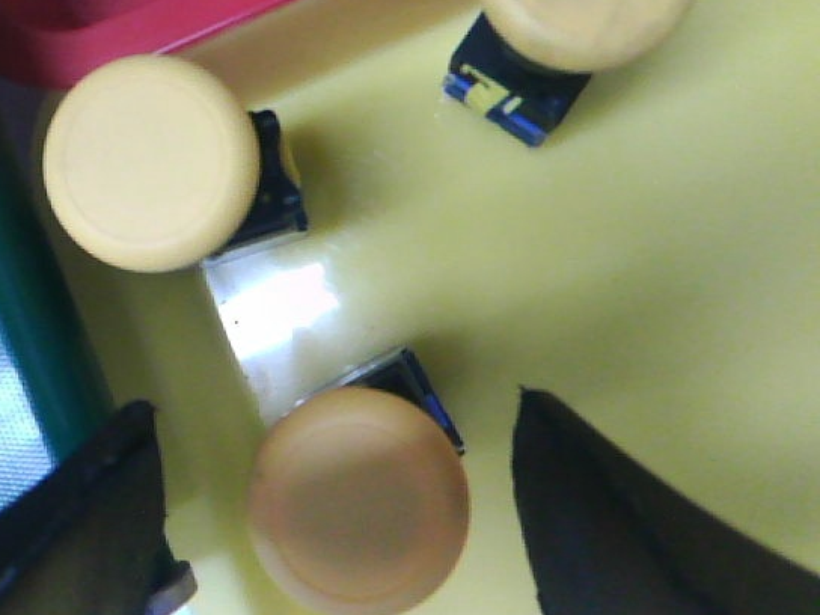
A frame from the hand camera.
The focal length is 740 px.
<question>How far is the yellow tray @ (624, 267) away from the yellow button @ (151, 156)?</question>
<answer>about 5.1 inches</answer>
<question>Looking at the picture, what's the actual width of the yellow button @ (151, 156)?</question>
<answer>about 1.5 inches</answer>
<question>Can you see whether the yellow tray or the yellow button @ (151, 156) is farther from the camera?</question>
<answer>the yellow tray</answer>
